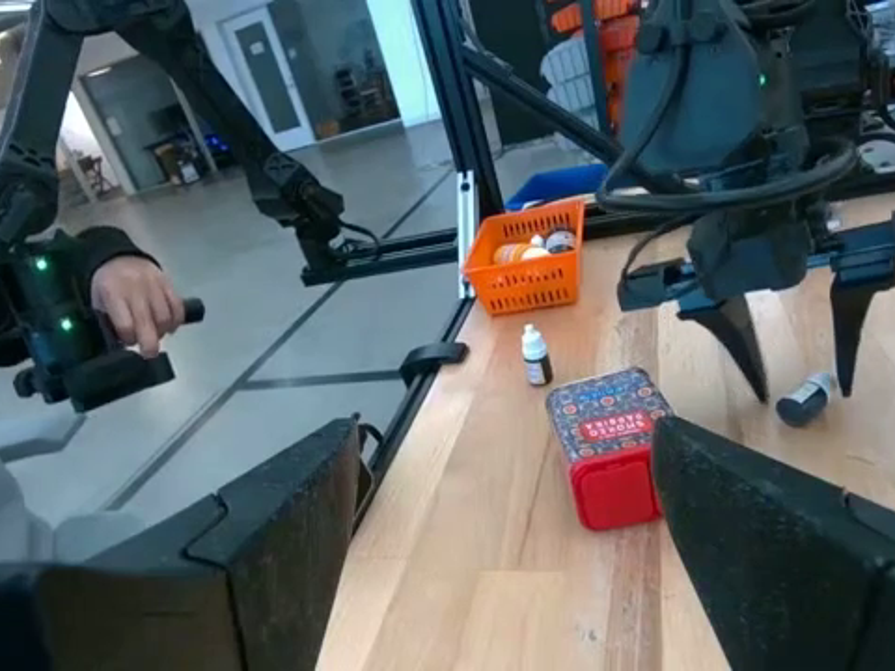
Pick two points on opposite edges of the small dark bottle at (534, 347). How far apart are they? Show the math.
True span ≈ 4.8 cm
Opposite edges: (531, 324), (541, 385)
Span in the image = sqrt((541 - 531)^2 + (385 - 324)^2) = 62 px
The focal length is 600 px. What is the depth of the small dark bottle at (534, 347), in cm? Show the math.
Distance = focal length * true span / span in the image = 600 * 4.8 / 62 = 46.5 cm
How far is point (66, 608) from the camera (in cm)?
3.7
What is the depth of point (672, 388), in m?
0.419
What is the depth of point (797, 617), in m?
0.069
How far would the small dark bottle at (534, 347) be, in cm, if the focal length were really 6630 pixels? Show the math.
Distance = focal length * true span / span in the image = 6630 * 4.8 / 62 = 513.3 cm
